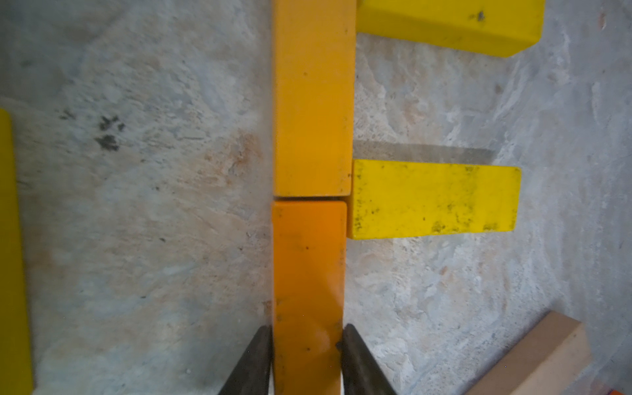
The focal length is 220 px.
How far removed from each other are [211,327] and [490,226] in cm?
13.1

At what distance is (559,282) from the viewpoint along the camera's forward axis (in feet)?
0.461

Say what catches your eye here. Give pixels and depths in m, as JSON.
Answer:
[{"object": "yellow bar", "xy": [434, 200], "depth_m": 0.094}]

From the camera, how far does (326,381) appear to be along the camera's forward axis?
0.085m

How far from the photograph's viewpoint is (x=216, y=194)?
0.084 m

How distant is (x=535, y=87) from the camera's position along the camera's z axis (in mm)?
118

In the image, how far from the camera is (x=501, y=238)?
124 mm

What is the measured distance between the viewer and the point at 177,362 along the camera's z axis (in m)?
0.087

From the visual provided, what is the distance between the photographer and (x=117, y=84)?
0.073 meters

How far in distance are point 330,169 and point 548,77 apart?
0.139 meters

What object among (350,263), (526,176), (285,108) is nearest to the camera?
(285,108)

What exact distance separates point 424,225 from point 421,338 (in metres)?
0.064

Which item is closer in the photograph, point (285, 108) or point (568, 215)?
point (285, 108)

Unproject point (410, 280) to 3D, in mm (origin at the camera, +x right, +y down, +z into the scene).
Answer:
(52, 35, 111)

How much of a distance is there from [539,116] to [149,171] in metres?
0.190

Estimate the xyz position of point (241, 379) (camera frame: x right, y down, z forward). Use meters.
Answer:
(-0.019, 0.047, 0.064)

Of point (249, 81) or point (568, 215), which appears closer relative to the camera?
point (249, 81)

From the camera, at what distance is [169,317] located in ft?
0.276
